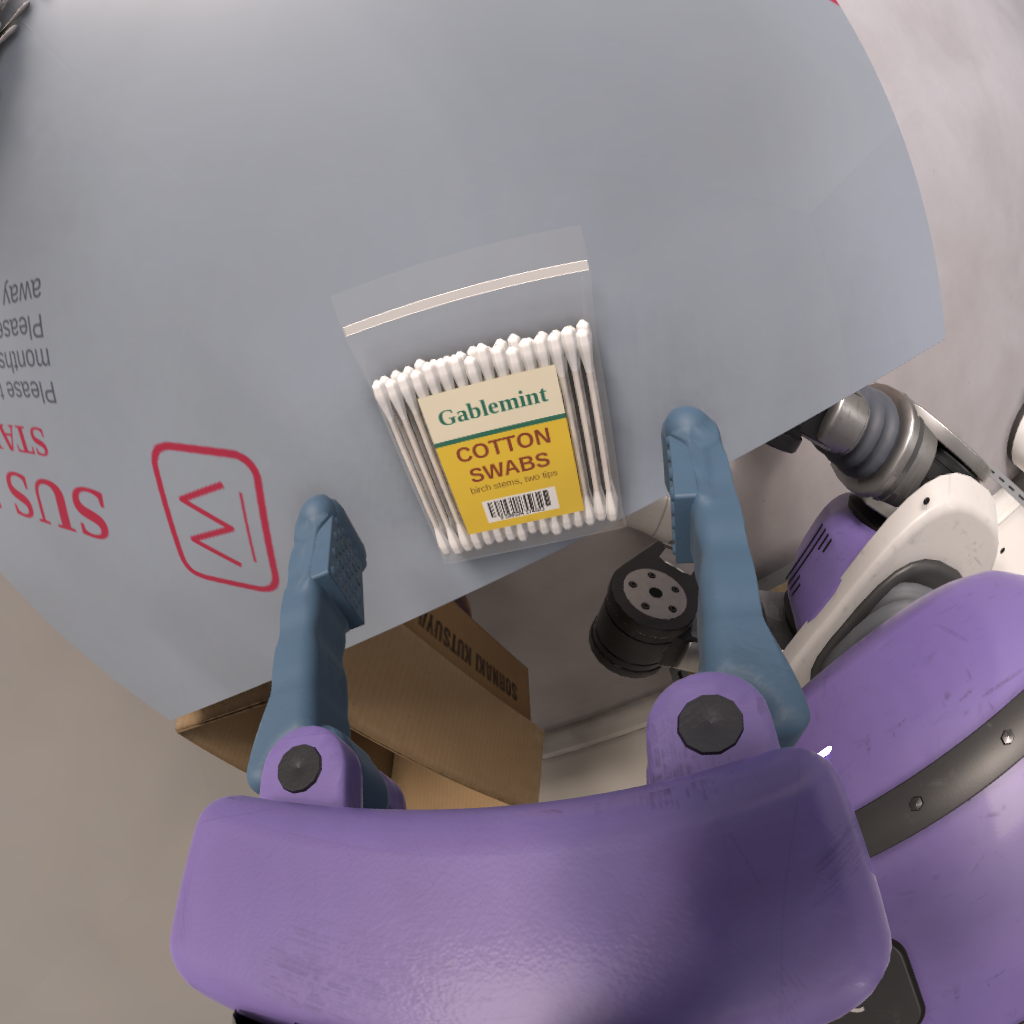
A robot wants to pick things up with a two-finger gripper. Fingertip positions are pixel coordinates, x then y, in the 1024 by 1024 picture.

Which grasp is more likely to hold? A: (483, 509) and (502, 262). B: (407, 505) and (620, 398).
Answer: B

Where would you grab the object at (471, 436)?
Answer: [[385, 473], [629, 416]]

